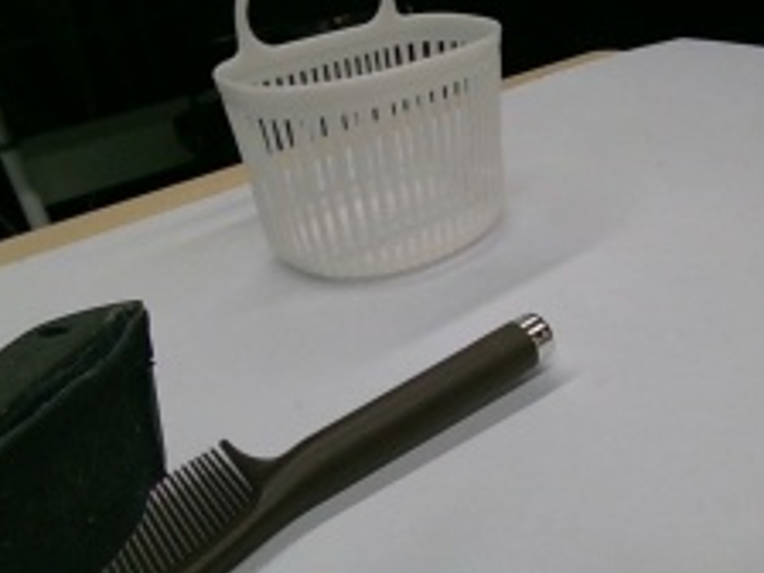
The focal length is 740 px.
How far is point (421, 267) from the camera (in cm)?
35.1
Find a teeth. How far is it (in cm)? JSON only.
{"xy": [202, 496], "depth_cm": 21.5}
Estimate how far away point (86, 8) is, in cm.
147.3
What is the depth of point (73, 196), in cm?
156.2
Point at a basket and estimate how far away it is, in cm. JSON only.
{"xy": [363, 104], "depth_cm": 29.4}
